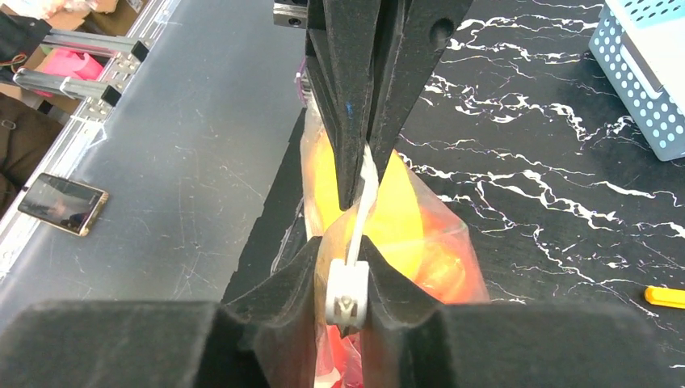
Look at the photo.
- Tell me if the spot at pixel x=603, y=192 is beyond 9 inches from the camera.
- yep
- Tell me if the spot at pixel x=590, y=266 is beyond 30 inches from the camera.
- nope
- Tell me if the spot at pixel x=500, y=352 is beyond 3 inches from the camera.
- nope
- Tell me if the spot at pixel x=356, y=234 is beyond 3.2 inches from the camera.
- yep
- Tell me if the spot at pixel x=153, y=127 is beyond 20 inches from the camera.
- yep
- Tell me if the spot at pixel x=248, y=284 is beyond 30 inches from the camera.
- nope
